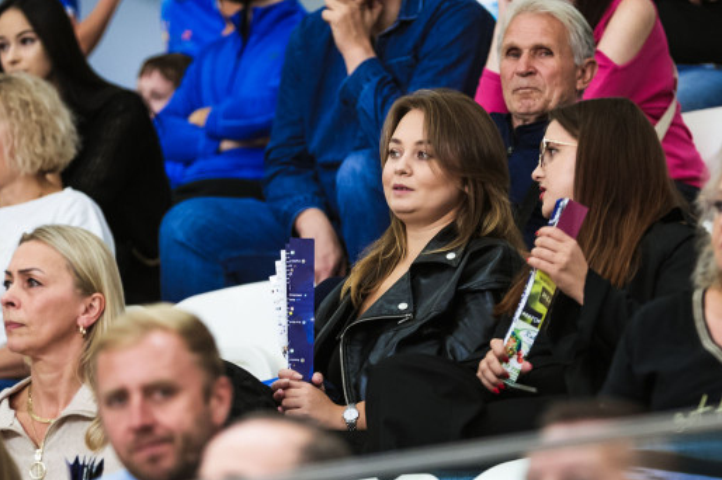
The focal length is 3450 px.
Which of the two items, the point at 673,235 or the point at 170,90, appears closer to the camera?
the point at 673,235

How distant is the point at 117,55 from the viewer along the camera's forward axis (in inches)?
788

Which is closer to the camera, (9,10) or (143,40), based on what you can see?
(9,10)

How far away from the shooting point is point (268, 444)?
13.0 ft

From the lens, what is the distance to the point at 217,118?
405 inches

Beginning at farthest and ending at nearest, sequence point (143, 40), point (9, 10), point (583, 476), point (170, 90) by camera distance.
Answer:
point (143, 40), point (170, 90), point (9, 10), point (583, 476)

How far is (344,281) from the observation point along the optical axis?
7232 millimetres

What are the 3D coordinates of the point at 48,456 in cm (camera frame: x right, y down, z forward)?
(-61, 42, 670)

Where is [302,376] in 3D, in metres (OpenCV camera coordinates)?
(-0.11, 0.26, 6.52)

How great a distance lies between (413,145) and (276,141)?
2.04 m

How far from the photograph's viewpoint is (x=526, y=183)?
25.1 ft

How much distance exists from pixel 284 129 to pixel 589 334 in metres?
3.12

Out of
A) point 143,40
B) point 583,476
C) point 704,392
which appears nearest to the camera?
point 583,476

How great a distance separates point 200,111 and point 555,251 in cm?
499

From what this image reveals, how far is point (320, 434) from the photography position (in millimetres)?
4048

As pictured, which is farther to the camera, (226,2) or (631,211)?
(226,2)

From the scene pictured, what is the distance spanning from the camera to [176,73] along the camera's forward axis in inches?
492

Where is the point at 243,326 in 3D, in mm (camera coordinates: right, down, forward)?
(-273, 201, 8028)

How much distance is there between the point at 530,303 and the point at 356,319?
111 centimetres

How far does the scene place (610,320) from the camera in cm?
599

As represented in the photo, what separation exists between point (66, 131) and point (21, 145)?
190 millimetres

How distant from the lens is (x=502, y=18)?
823 centimetres

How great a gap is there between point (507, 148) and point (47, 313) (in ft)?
4.56
